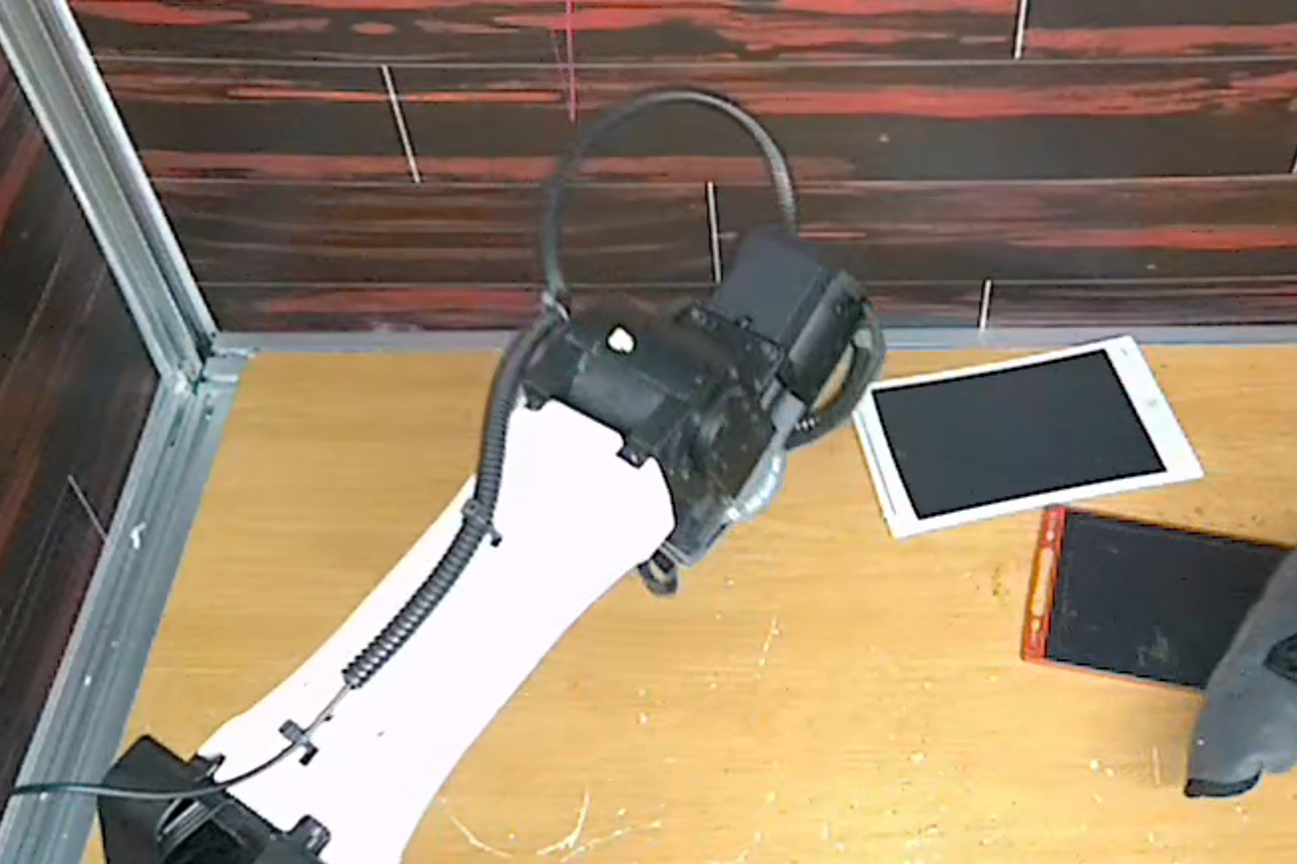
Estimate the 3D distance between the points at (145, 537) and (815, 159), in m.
0.604
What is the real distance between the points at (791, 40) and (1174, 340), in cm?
42.1
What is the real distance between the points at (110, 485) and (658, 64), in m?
0.555
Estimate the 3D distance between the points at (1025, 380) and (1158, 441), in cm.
11.8
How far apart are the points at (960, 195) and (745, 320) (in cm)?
56.1
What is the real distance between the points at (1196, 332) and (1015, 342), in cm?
15.1
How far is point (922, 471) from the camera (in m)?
1.123
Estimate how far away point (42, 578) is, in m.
1.049
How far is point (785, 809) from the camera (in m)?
0.966
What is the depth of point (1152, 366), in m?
1.198
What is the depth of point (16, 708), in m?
1.021
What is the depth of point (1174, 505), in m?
1.120
